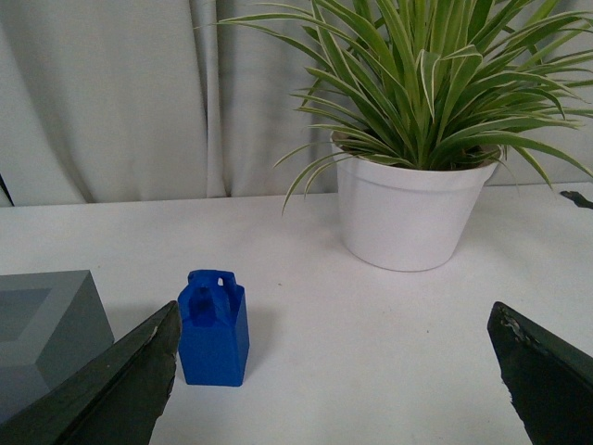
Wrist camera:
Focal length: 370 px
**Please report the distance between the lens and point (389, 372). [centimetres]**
Around 30.2 cm

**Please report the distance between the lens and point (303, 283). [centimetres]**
Around 40.1 cm

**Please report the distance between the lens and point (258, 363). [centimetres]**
Around 31.0 cm

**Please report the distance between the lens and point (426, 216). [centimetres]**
Around 36.5 cm

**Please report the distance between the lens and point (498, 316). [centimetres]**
Around 9.5 cm

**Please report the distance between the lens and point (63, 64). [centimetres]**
Around 45.3 cm

